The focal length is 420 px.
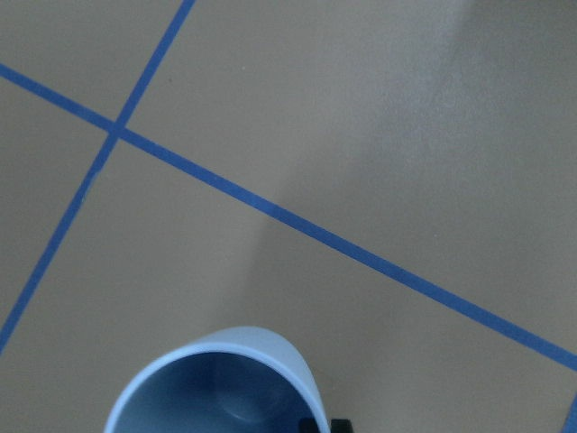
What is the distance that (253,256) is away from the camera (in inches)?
12.73

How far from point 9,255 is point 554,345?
1.406 ft

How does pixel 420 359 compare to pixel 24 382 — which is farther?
pixel 24 382

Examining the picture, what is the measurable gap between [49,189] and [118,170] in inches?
2.48

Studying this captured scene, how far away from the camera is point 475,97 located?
31.9cm

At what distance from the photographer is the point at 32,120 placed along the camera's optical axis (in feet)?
1.180

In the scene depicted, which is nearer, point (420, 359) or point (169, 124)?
point (420, 359)

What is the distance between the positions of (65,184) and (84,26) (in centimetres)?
14.1

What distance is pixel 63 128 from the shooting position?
356 mm

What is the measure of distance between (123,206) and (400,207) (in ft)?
0.726

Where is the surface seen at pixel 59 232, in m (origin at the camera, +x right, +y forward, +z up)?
(-0.190, 0.344, -0.014)

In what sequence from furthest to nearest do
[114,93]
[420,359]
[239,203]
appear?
[114,93] → [239,203] → [420,359]

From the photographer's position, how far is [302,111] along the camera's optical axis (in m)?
0.333

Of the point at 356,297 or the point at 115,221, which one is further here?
the point at 115,221

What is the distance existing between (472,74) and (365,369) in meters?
0.238

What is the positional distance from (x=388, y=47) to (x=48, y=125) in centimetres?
29.3

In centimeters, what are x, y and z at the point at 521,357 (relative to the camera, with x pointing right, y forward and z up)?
(16.4, 29.3, -10.1)

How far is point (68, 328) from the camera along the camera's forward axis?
33.3cm

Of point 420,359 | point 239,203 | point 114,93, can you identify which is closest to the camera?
point 420,359

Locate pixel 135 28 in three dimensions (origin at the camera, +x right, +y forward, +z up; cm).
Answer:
(-13.2, 35.9, 16.1)

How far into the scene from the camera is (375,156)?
0.322m

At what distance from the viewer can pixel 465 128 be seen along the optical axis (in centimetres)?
31.7

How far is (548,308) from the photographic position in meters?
0.295
